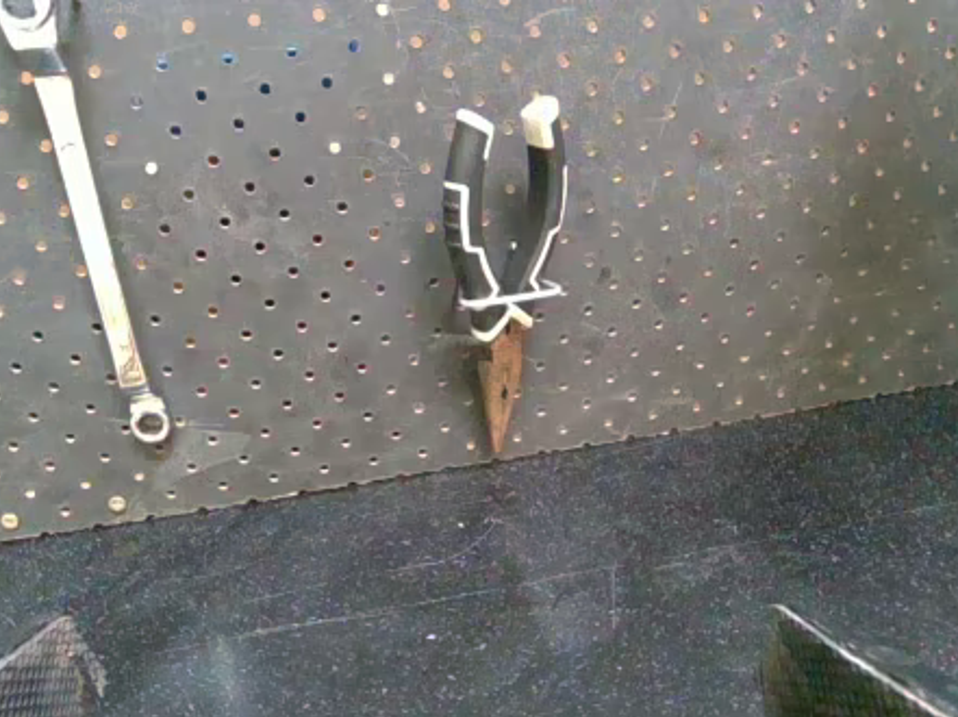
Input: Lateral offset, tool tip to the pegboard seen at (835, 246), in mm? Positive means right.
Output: 204
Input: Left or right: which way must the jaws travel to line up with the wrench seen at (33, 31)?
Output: left
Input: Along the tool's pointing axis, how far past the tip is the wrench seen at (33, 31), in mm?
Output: 201
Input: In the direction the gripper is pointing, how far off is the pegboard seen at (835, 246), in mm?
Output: 301
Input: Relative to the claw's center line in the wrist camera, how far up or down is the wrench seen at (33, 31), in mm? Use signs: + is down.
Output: -78
